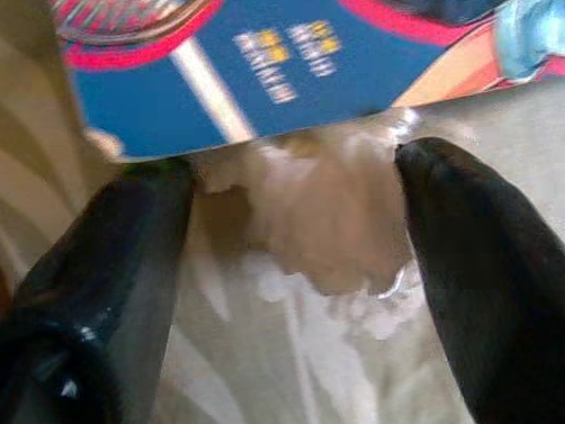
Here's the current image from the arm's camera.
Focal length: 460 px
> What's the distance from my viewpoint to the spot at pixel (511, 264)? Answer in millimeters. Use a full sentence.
The camera is separated from the spot at pixel (511, 264) by 63 mm.
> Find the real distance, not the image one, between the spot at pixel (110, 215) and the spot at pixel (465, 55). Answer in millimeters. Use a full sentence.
The vector from the spot at pixel (110, 215) to the spot at pixel (465, 55) has a length of 81 mm.
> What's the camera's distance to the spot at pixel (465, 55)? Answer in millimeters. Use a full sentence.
Judging by eye, the spot at pixel (465, 55) is 98 mm from the camera.
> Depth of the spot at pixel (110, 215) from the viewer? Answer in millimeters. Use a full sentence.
Looking through the camera, the spot at pixel (110, 215) is about 68 mm away.
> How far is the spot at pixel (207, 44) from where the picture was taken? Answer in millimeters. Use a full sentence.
The distance between the lens and the spot at pixel (207, 44) is 80 mm.
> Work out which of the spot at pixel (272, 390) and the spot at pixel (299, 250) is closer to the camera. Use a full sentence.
From the camera's viewpoint, the closer of the spot at pixel (272, 390) and the spot at pixel (299, 250) is the spot at pixel (299, 250).
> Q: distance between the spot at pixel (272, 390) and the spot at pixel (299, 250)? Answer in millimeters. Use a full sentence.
Going straight from the spot at pixel (272, 390) to the spot at pixel (299, 250) covers 52 mm.
